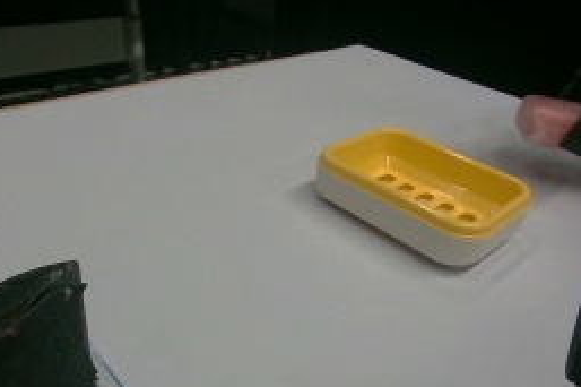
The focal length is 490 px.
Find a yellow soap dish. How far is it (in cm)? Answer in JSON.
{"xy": [446, 193], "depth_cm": 35.7}
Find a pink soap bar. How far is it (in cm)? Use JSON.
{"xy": [548, 116], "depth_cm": 37.1}
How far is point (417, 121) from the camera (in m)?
0.500
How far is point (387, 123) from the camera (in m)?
0.490
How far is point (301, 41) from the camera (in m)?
1.244
